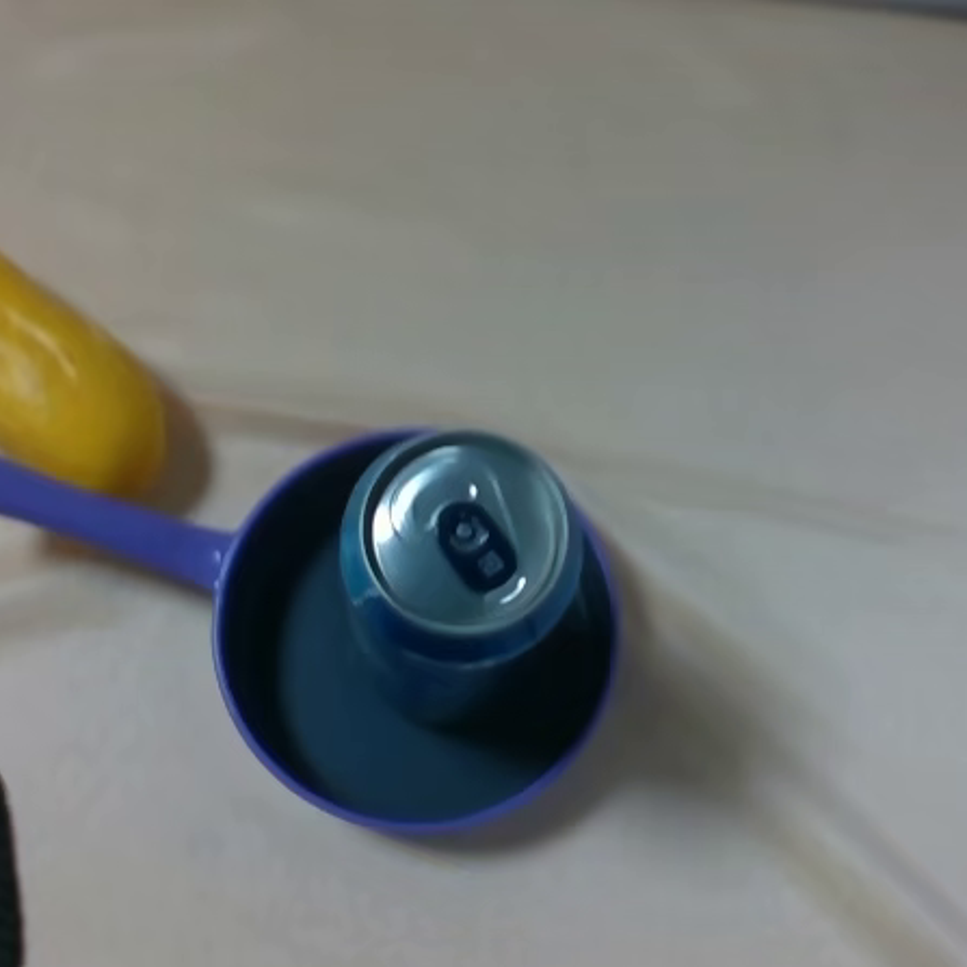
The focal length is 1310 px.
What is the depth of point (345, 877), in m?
0.479
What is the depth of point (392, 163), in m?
0.562
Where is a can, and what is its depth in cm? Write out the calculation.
Position in the image: (459, 546)
Opposite edges: (397, 444), (516, 667)
Span in the image = sqrt((516 - 397)**2 + (667 - 444)**2) = 253 px
Actual span ~ 6.9 cm
Depth = focal length * actual span / span in the image = 1310 * 6.9 / 253 = 35.7 cm
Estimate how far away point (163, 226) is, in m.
0.546
